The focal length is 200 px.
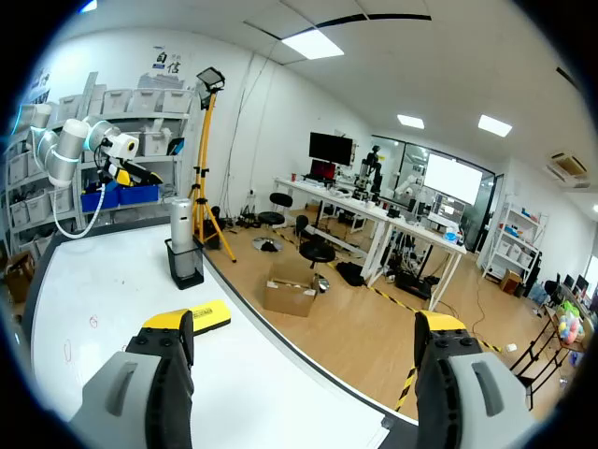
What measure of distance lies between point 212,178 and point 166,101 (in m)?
1.331

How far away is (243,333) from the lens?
31.8 cm

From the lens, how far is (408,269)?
93.33 inches

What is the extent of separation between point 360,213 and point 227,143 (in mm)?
1967

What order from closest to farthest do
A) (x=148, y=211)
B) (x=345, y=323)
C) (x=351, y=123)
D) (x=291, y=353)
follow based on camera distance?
(x=291, y=353) < (x=345, y=323) < (x=148, y=211) < (x=351, y=123)

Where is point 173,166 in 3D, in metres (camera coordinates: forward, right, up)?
(1.862, -1.533, 0.737)

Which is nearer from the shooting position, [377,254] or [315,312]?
[315,312]

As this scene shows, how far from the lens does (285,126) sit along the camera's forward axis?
3.023 metres

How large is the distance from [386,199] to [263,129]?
7.562 ft

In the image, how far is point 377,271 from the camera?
2.148 meters

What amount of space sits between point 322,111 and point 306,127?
0.609 m

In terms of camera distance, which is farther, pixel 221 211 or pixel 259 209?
pixel 259 209

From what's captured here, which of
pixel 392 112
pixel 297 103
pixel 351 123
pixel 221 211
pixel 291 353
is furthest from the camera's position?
pixel 351 123

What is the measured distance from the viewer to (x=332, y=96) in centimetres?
356.2

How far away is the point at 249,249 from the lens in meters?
2.193

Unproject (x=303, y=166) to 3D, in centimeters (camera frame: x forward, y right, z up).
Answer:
(372.7, -1.4, 122.7)

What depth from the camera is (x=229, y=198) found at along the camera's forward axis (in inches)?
108.57

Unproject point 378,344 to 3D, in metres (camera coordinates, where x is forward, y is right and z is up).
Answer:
(1.193, 0.551, -0.850)

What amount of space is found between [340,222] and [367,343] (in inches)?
121.24

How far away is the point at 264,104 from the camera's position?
2.550 meters

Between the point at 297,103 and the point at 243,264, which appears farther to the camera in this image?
the point at 297,103

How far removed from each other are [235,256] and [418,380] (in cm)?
209.4

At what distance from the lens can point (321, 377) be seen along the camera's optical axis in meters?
0.258
